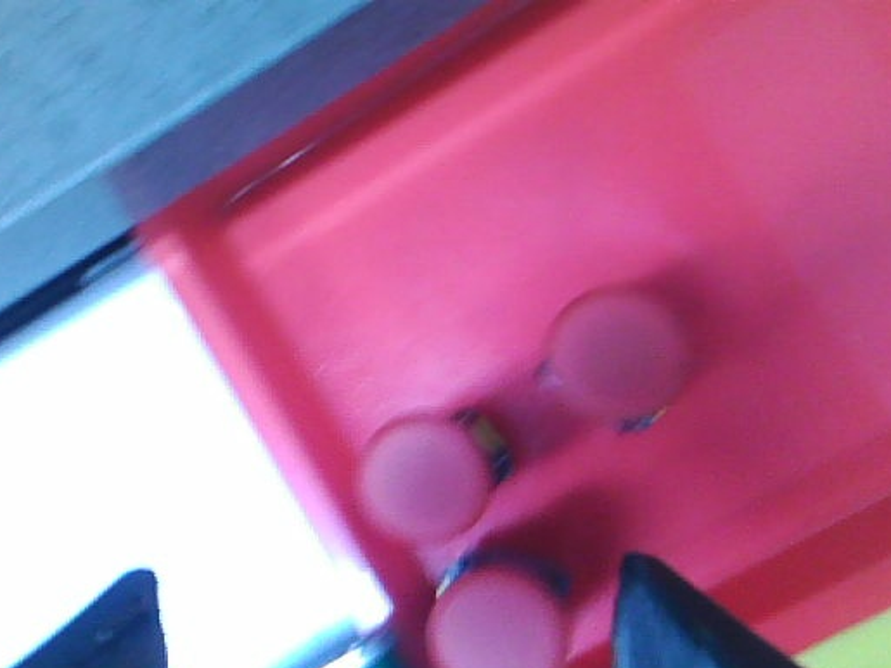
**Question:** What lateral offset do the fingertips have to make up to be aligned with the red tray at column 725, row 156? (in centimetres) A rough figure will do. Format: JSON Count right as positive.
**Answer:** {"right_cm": 12}

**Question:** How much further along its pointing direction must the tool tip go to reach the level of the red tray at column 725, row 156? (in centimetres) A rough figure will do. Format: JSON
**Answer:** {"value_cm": 21}

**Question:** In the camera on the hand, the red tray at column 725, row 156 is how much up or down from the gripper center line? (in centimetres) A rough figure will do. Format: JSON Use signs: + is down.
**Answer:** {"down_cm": -4}

